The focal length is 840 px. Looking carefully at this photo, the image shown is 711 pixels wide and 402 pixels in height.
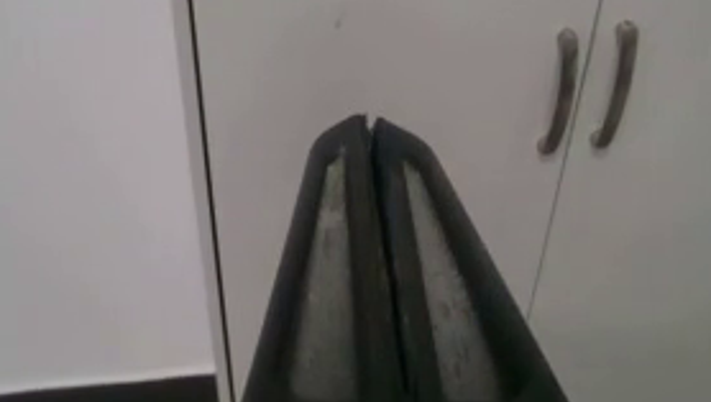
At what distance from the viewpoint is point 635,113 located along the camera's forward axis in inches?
20.32

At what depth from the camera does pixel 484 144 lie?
0.507 m

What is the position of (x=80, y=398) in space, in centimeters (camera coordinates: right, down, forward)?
(-32.3, 23.0, 96.8)

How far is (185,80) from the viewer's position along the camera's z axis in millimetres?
428

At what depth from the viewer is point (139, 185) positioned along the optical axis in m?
0.796

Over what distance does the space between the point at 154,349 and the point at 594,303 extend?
0.526m

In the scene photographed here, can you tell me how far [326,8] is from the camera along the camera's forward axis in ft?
1.388

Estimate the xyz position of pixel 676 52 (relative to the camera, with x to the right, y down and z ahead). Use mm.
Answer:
(183, -85, 491)

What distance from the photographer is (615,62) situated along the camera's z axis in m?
0.488

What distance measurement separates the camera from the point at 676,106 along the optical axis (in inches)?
20.42

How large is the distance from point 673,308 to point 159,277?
1.650 ft

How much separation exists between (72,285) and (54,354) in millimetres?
111

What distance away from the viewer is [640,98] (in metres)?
0.510

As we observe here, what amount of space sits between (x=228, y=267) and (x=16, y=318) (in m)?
0.466

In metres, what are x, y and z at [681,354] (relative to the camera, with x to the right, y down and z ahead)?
(0.255, 0.121, 0.682)

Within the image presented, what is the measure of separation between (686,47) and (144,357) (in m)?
0.689

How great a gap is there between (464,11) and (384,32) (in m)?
0.043

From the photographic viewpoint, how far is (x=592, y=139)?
523mm
